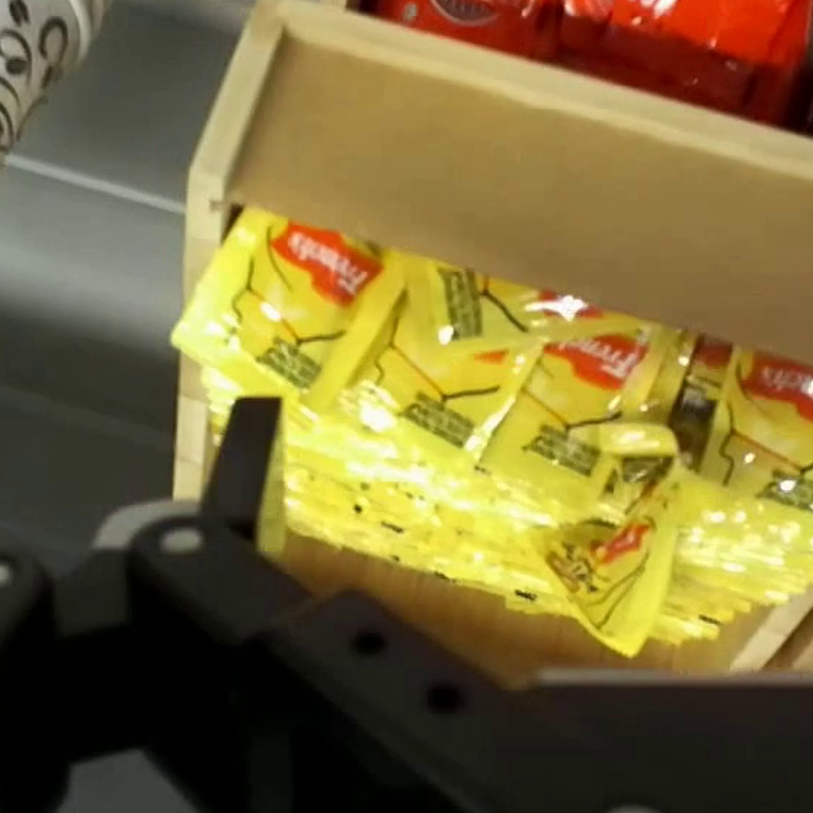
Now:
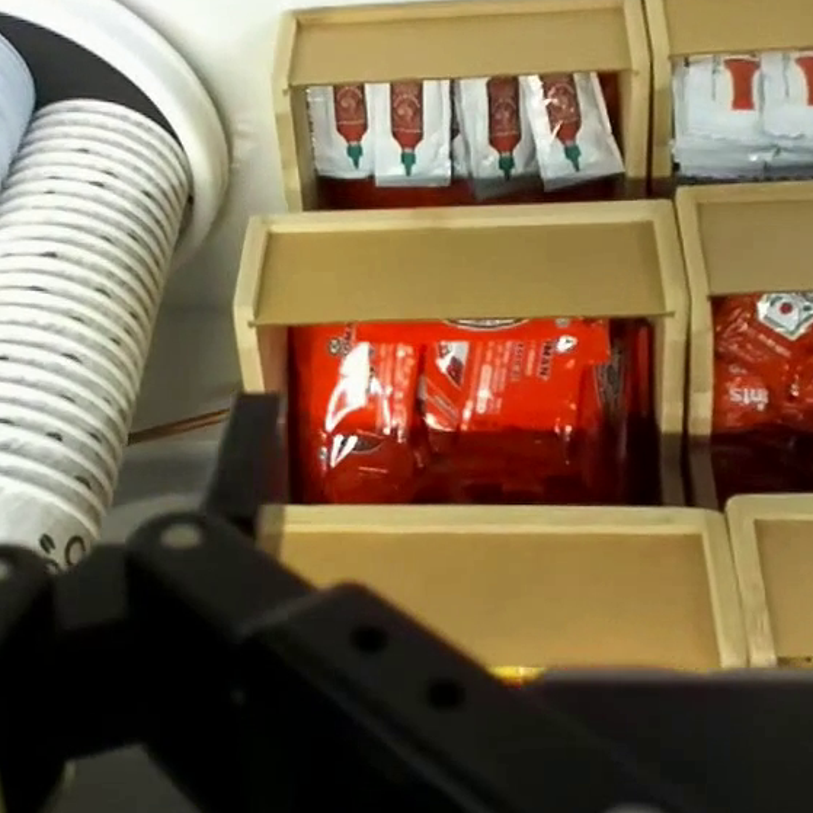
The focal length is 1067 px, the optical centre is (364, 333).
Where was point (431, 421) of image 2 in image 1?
[570, 1]
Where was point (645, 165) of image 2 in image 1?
out of view
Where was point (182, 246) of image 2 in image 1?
out of view
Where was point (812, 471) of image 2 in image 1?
out of view
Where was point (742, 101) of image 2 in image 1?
out of view
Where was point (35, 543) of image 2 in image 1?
[3, 5]
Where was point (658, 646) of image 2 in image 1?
out of view
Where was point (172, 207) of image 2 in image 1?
out of view
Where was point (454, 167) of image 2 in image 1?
out of view
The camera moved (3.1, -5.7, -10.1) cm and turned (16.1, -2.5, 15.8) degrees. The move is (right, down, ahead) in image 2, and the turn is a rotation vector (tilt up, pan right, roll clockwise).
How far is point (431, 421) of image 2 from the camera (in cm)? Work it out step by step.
In image 1: (570, 1)
Lens distortion: small
Corrected for the turn = (570, 1) rotated by (-16.1, 2.5, -15.8) degrees = (552, 259)
Shift in y = 259 - 421 = -162 px
Pixels from centre = 259 - 333 = -74 px
Depth = (focal length × move down - pixels from centre × move ahead) / shift = (1067 × (-5.7) - (-74) × (-10.1)) / (-162) = (-6081.9 - 747.4) / (-162) = -6829.3 / (-162) = 42.2 cm
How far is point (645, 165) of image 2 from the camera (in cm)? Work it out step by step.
In image 1: out of view, so can't triangulate
Depth ≈ 47.4 cm
